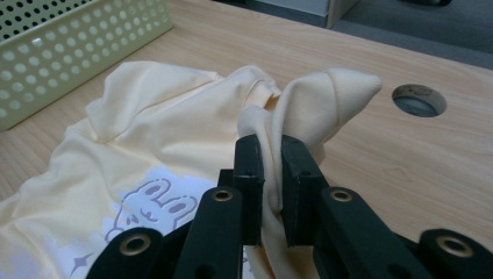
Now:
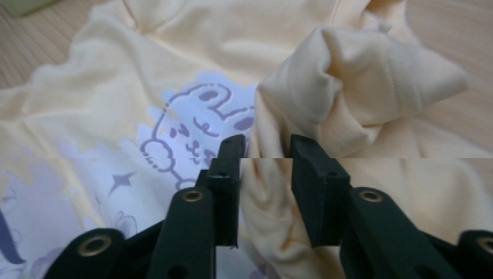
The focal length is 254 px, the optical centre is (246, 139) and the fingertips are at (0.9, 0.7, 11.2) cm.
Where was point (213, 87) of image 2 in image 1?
[157, 182]
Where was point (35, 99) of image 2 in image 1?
[23, 205]
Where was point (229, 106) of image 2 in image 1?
[168, 195]
